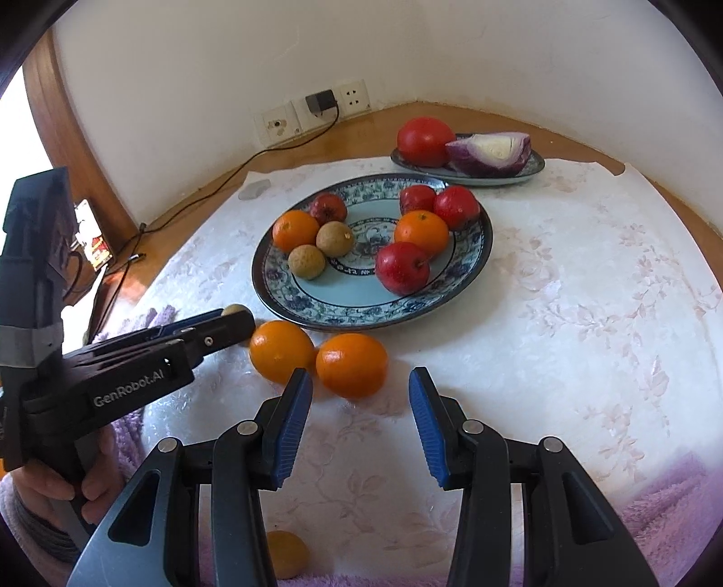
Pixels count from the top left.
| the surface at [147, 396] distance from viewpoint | 7.7 centimetres |
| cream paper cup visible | no |
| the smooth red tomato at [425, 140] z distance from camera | 24.3 centimetres |
